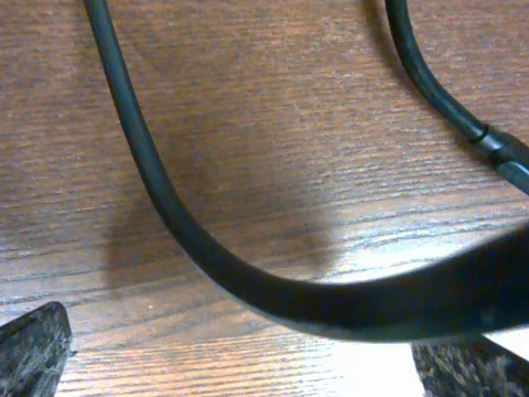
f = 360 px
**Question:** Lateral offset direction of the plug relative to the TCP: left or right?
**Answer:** Pretty sure it's right.

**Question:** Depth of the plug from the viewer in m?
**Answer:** I'd estimate 0.115 m.

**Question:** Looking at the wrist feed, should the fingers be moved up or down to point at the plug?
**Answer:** Up, in the image.

